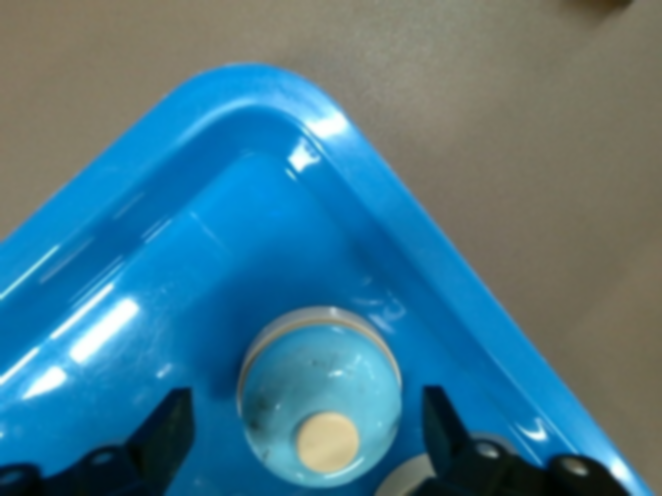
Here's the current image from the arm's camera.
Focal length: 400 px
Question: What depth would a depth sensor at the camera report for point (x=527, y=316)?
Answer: About 17 centimetres

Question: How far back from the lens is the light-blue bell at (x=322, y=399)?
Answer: About 13 centimetres

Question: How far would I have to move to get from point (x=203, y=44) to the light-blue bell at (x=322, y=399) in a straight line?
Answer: About 13 centimetres

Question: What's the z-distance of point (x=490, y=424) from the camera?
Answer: About 18 centimetres

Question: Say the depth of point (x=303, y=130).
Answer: About 12 centimetres

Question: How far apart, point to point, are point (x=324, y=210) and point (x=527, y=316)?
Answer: About 10 centimetres

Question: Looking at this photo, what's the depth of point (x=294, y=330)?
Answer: About 14 centimetres

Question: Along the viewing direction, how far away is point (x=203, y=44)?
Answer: About 15 centimetres

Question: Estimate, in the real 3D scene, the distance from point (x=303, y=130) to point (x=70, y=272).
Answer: About 9 centimetres

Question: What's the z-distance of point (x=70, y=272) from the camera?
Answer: About 14 centimetres

